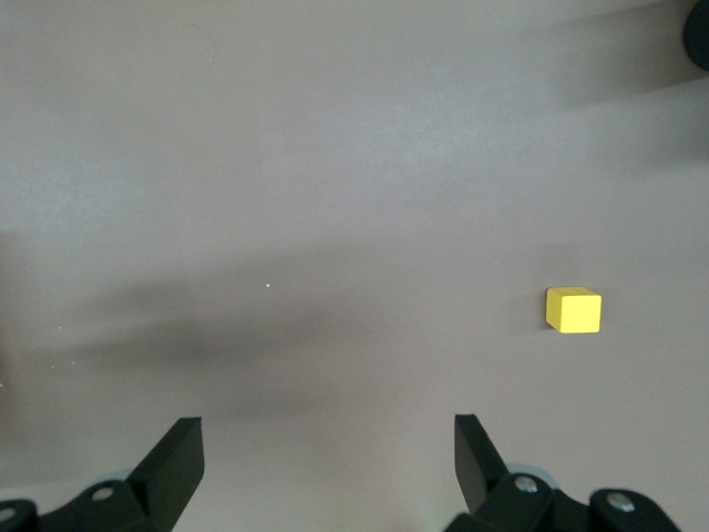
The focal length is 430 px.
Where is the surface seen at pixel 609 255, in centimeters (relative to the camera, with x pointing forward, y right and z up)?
(57.1, 33.9, 1.6)

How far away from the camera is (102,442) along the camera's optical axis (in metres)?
0.65

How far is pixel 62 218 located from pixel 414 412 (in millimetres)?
565

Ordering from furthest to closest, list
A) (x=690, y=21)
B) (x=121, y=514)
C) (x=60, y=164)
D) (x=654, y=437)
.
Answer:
(x=654, y=437) → (x=60, y=164) → (x=690, y=21) → (x=121, y=514)

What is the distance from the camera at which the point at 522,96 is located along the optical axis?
21.14 inches

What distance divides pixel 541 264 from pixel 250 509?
56.9 centimetres

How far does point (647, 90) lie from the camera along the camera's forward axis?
20.84 inches

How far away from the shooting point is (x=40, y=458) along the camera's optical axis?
0.66m

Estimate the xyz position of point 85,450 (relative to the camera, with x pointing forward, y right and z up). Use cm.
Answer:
(65.2, -41.7, -28.1)

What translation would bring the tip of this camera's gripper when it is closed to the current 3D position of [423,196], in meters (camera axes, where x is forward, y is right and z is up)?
(0.401, 0.098, 0.153)

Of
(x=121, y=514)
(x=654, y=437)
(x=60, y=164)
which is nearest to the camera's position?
(x=121, y=514)

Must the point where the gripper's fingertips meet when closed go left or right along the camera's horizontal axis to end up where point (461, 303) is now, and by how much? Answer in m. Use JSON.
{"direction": "right", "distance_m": 0.154}

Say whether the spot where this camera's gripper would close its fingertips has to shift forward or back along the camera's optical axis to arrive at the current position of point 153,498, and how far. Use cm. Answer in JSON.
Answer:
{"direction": "back", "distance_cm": 4.9}

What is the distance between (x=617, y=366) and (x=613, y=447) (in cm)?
12.6

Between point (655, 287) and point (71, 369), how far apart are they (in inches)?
32.99

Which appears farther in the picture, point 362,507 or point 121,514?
point 362,507

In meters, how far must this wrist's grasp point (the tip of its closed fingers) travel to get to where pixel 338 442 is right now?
0.51

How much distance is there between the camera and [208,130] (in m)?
0.56

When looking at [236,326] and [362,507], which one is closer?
[236,326]

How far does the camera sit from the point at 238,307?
60.2 centimetres

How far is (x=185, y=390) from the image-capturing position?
0.63 metres

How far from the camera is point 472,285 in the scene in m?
0.58

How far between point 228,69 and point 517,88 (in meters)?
0.37

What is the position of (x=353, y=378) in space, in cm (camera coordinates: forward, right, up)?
(61.6, -0.5, -15.9)

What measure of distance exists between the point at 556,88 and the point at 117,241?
61.4 centimetres

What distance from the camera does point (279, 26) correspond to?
0.53 m
